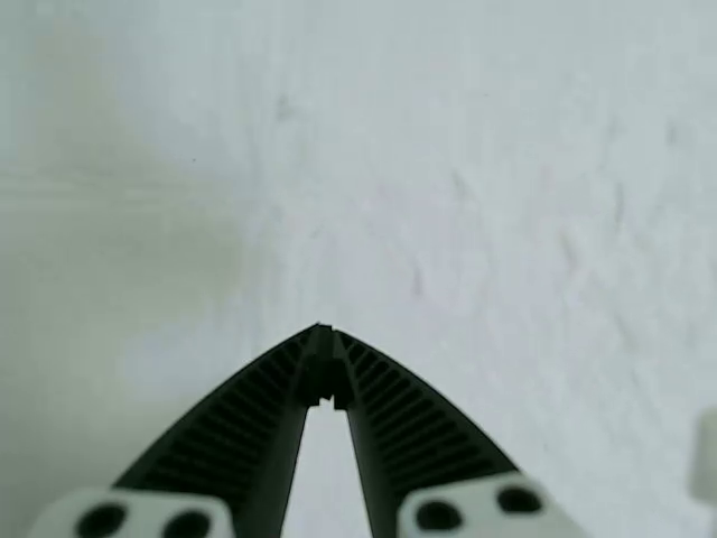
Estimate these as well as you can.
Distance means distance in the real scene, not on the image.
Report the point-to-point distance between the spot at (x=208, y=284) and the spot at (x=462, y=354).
10.0 cm
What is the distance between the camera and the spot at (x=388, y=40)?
Depth: 19.1 cm.
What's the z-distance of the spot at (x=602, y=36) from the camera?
Maybe 18.4 cm.
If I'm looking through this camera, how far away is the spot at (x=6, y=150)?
About 20.4 cm.
